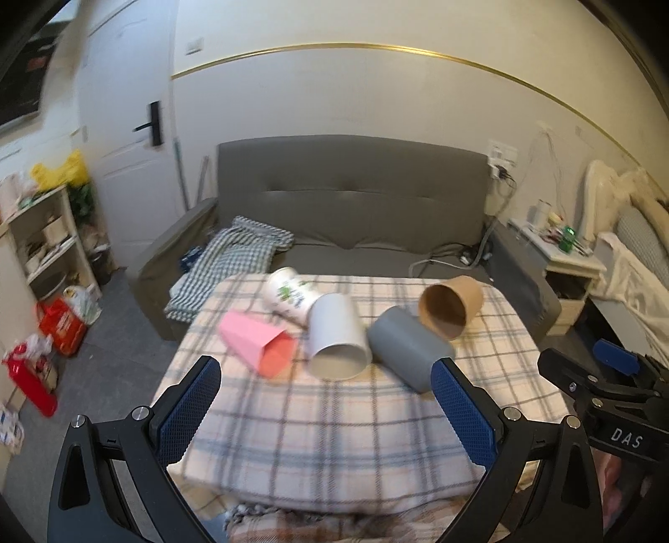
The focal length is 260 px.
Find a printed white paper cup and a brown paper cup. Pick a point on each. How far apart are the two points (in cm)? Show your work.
Printed white paper cup: pixel (289, 295), depth ≈ 36.1 cm
Brown paper cup: pixel (449, 304), depth ≈ 39.3 cm
Offset across the image ≈ 25.9 cm
Depth offset = 39.3 − 36.1 = 3.2 cm
Total distance = √(offset across the image² + depth offset²) = √(25.9² + 3.2²) = 26.1 cm
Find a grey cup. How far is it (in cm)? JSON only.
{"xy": [400, 342], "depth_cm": 28.5}
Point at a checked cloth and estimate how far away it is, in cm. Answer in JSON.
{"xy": [300, 442], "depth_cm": 23.7}
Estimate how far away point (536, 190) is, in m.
0.90
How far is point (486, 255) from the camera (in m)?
0.91
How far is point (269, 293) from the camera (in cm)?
37.6
